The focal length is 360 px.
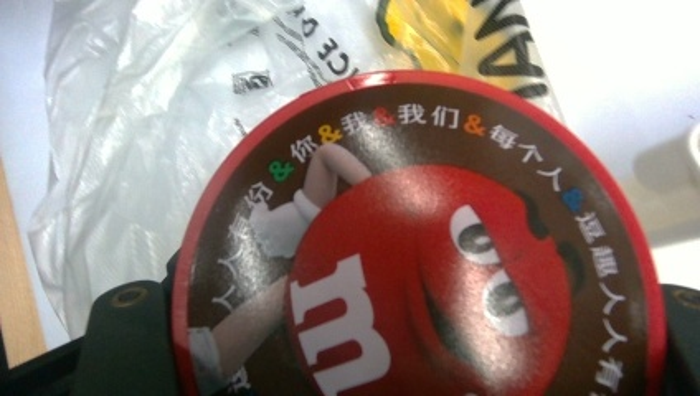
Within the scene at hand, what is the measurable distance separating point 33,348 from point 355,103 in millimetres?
205

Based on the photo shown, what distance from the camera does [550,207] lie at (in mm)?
63

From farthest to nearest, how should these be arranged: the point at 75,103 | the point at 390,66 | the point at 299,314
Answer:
the point at 390,66 → the point at 75,103 → the point at 299,314

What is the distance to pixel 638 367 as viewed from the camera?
0.060 m

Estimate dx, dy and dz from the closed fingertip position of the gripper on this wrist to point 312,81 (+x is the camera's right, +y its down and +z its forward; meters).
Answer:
(-0.028, -0.068, 0.077)

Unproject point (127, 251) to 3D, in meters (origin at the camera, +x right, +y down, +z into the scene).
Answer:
(-0.081, 0.020, 0.131)

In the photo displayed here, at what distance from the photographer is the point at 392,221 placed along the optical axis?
62 mm

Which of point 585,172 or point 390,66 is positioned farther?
point 390,66

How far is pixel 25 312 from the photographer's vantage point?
0.570ft

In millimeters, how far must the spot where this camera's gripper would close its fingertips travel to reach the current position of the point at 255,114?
107

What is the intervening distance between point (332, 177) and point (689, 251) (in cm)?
22.5

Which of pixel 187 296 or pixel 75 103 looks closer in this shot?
pixel 187 296

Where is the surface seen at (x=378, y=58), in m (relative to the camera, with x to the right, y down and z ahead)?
(0.017, -0.079, 0.204)

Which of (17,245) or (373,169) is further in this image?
(17,245)

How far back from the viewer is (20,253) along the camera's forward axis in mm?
180

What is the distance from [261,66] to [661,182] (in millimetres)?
235

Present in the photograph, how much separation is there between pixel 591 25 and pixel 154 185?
0.910ft

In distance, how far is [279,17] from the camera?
8.12 inches

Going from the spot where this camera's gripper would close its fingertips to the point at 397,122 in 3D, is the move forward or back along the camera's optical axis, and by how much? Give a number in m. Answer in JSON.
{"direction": "back", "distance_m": 0.047}

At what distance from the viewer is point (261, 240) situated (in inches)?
2.45

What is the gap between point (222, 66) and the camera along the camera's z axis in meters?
0.199

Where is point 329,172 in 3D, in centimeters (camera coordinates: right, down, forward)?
(-0.4, -0.4, 6.4)

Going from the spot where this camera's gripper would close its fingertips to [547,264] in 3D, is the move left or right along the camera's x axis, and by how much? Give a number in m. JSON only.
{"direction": "right", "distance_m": 0.025}

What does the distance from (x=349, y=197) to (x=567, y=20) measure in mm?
242

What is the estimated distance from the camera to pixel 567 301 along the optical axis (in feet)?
0.199

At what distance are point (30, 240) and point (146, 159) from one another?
57 millimetres

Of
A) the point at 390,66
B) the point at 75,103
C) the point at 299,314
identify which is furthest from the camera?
the point at 390,66
